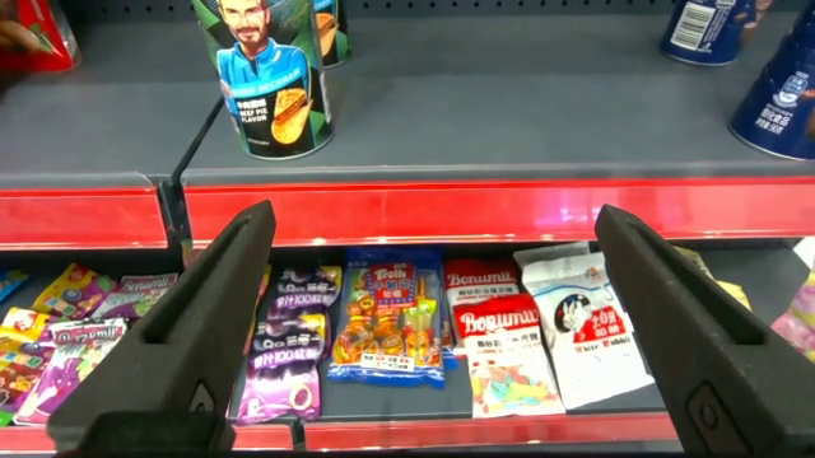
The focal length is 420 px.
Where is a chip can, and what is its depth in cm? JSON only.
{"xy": [259, 31], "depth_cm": 22.0}
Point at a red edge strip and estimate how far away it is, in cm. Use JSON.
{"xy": [94, 218], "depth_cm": 27.3}
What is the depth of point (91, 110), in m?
0.331
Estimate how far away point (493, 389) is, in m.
0.575
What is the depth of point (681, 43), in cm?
37.8
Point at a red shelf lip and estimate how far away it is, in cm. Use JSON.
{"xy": [743, 208], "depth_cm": 26.7}
